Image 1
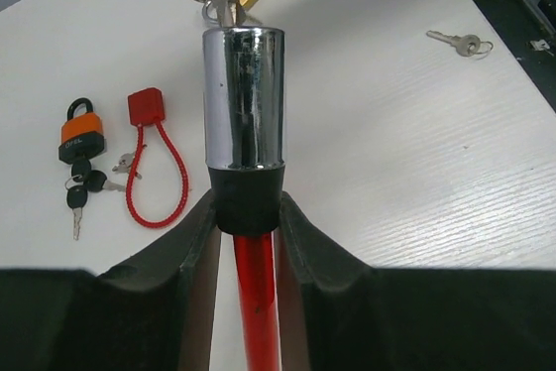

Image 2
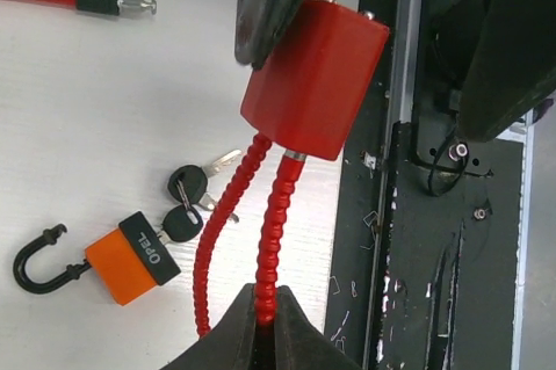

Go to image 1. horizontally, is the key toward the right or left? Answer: left
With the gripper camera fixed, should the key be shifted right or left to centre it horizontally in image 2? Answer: right
